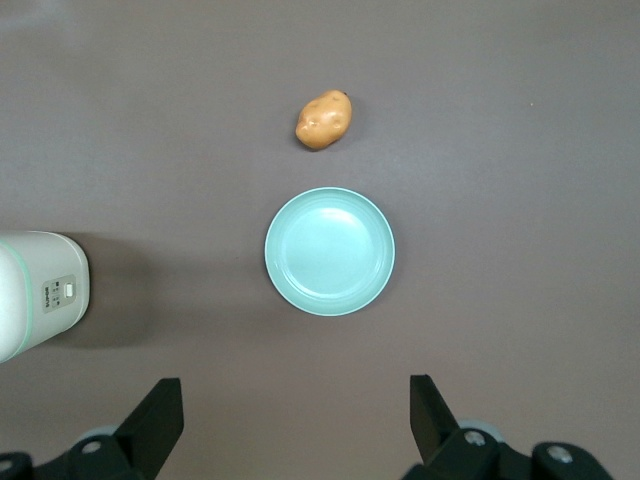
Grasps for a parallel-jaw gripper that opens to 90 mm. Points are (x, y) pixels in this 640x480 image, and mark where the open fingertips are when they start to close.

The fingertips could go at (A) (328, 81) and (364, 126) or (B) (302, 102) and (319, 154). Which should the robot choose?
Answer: B

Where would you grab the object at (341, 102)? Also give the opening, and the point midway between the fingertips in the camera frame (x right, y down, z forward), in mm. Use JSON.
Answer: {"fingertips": [[310, 96], [338, 147]], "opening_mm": 85, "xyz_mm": [0, -175, 569]}

